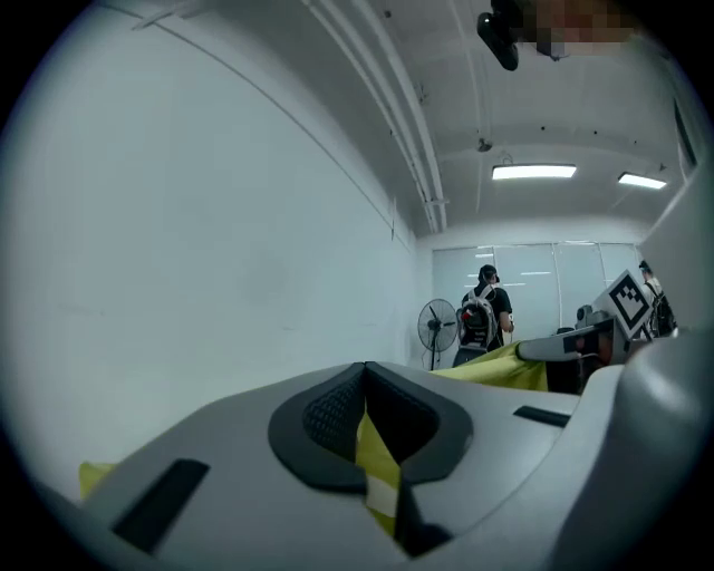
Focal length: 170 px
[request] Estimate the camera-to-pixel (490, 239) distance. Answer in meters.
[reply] The depth is 2.30 metres.
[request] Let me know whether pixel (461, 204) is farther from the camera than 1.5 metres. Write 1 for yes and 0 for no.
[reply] 1
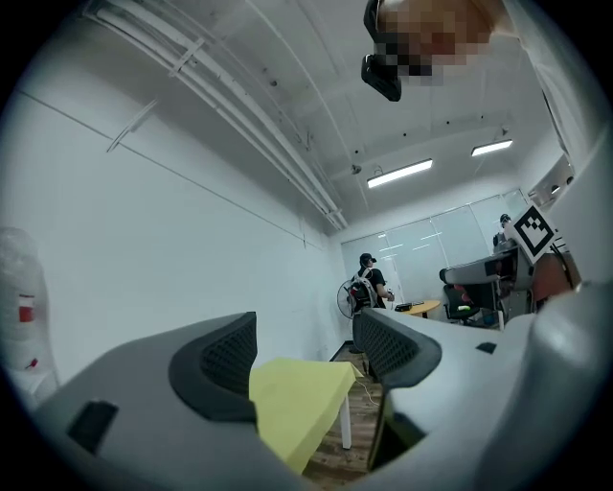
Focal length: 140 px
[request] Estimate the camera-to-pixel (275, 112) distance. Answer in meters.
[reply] The depth is 1.37 metres.
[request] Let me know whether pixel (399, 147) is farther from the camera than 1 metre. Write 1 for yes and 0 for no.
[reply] 1
